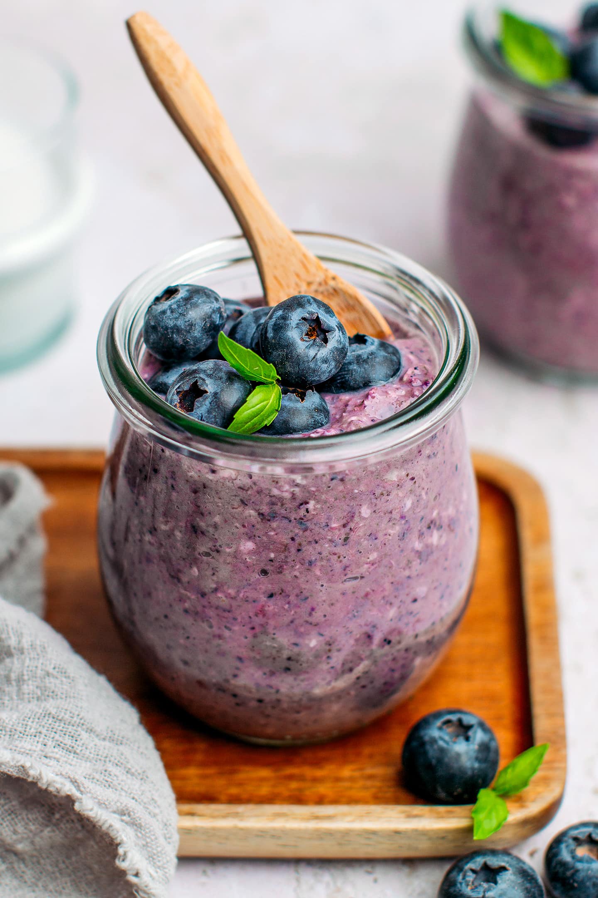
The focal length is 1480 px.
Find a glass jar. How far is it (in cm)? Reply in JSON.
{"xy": [289, 524], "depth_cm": 25.0}
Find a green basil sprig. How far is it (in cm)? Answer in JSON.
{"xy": [260, 394], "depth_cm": 24.7}
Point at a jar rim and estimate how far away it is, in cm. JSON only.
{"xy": [280, 446], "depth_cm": 24.0}
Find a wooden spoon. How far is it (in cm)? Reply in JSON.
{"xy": [242, 185], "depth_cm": 27.8}
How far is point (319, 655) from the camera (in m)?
0.264
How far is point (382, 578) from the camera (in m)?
0.260
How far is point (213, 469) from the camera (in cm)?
24.9
